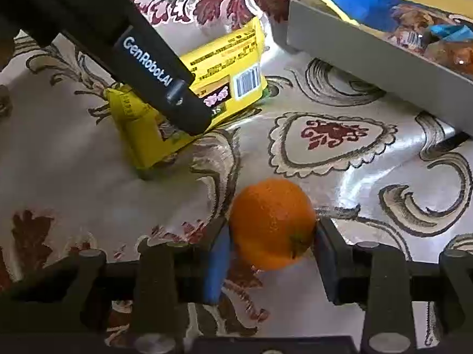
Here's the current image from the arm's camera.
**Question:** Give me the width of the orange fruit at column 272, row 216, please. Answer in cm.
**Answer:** 3.1 cm

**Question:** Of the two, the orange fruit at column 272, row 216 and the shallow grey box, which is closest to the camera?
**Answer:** the orange fruit

